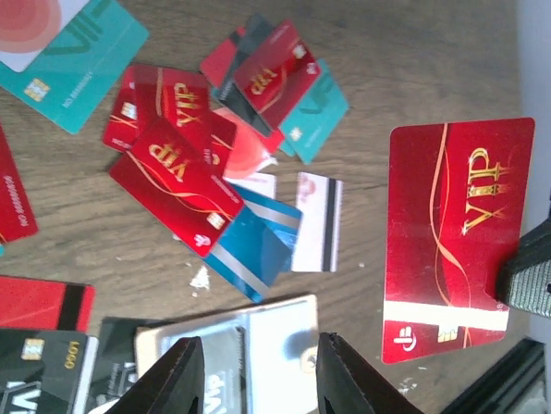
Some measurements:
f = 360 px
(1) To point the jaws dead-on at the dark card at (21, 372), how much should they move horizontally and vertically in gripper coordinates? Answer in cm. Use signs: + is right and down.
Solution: [-13.0, 8.3]
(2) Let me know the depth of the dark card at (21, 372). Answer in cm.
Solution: 19.5
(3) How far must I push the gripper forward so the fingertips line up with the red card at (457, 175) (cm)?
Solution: 4.1
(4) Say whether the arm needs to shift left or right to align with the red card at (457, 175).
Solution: right
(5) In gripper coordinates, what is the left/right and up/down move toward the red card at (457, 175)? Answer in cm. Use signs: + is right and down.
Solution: [6.3, -3.7]
